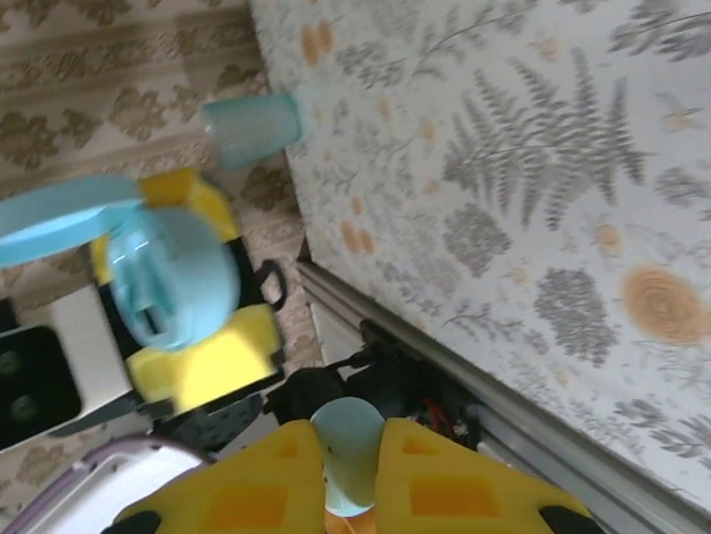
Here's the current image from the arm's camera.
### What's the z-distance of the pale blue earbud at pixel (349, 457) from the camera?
3.3 inches

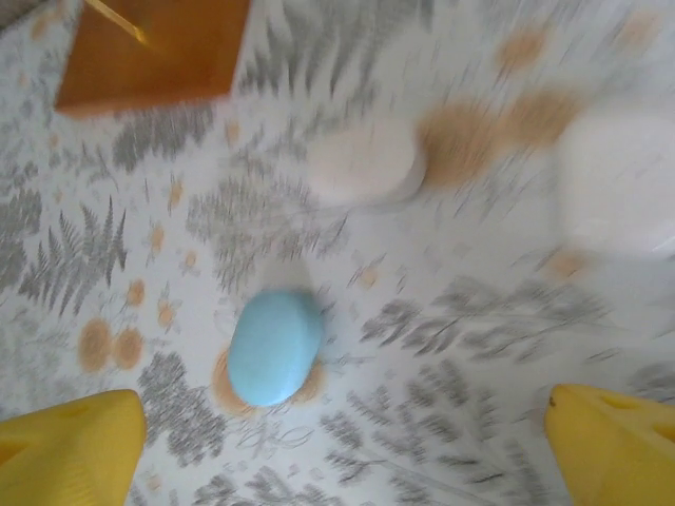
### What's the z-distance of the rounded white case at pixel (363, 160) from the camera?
7.8 inches

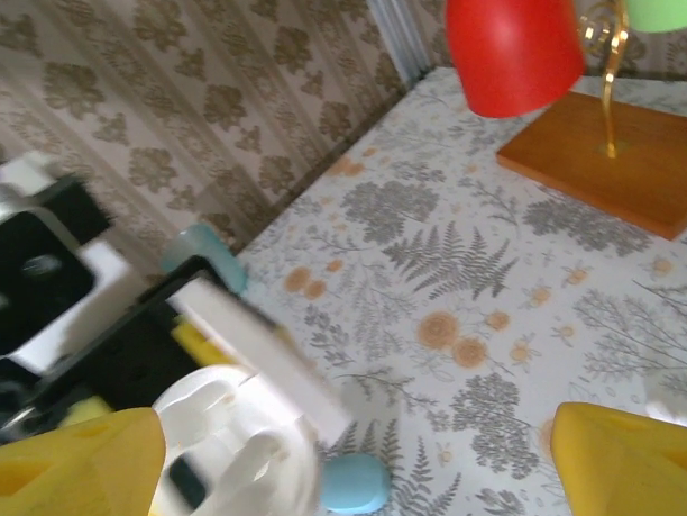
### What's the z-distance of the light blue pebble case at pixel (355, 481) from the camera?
13.2 inches

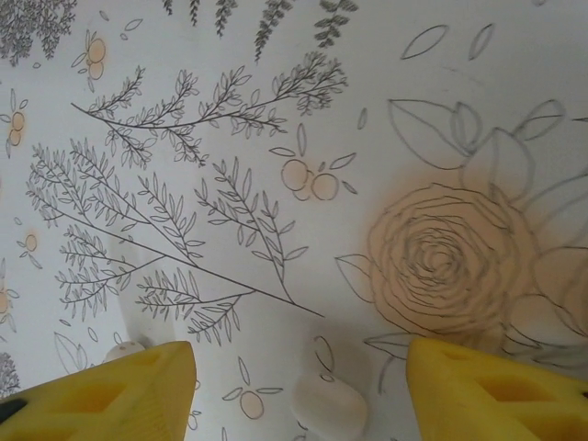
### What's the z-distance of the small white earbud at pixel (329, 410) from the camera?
4.2 inches

